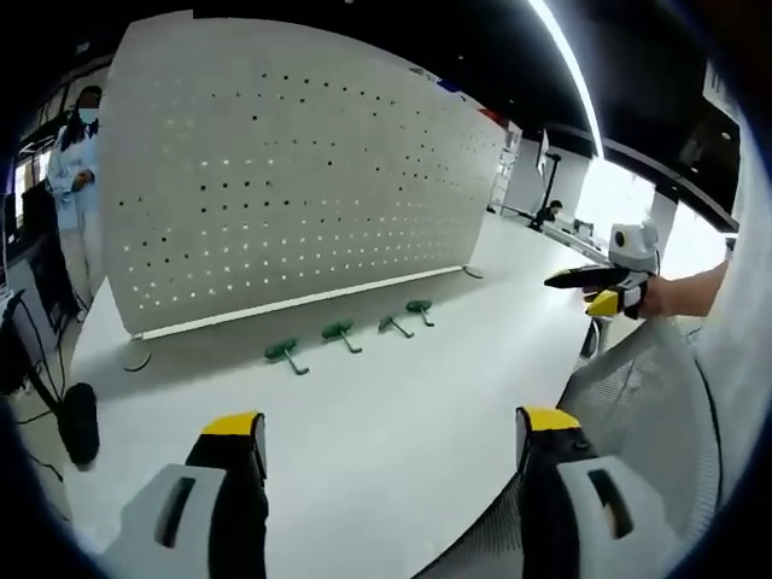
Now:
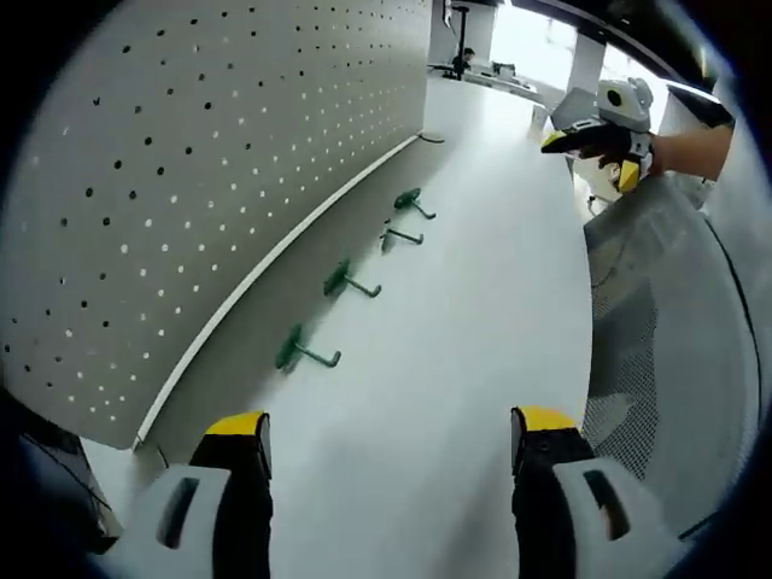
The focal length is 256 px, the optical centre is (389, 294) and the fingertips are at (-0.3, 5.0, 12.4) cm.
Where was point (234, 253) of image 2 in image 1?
[264, 284]
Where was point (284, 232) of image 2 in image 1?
[306, 292]
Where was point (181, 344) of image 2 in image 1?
[200, 312]
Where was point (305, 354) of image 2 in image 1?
[287, 359]
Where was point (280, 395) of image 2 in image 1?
[255, 371]
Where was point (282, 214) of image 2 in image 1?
[311, 279]
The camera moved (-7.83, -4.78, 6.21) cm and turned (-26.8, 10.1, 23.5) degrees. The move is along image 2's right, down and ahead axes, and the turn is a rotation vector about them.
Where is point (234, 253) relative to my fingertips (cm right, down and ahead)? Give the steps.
Match in image 1: (264, 284)
Lens distortion: too large to triangulate
Depth ≈ 20.7 cm
Right of the camera ≈ -14.6 cm
Down from the camera ≈ -3.9 cm
Offset = (right, down, depth) - fingertips = (-14.6, -3.9, 20.7) - (-0.3, 5.0, 12.4) = (-14.3, -8.9, 8.3) cm
Between the fingers? no
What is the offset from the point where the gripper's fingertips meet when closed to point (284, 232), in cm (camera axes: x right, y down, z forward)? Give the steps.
Match in image 1: (306, 292)
Lens distortion: too large to triangulate
Depth ≈ 26.1 cm
Right of the camera ≈ -11.7 cm
Down from the camera ≈ -7.0 cm
Offset = (right, down, depth) - fingertips = (-11.7, -7.0, 26.1) - (-0.3, 5.0, 12.4) = (-11.4, -12.0, 13.7) cm
Between the fingers? no
